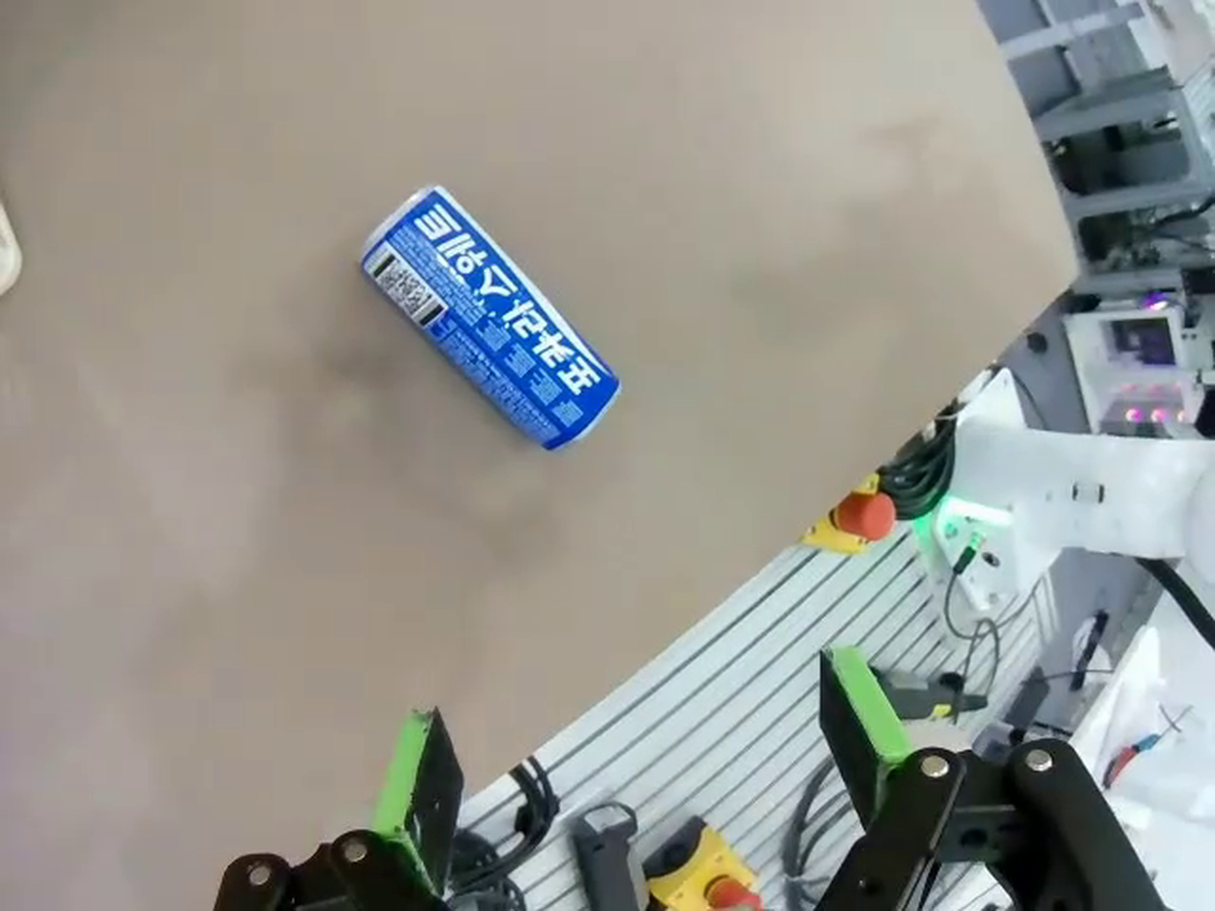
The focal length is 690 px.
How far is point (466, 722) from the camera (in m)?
0.359
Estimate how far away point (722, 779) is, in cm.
61.3
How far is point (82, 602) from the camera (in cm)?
25.4
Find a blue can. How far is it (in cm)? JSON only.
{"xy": [437, 264], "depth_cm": 29.7}
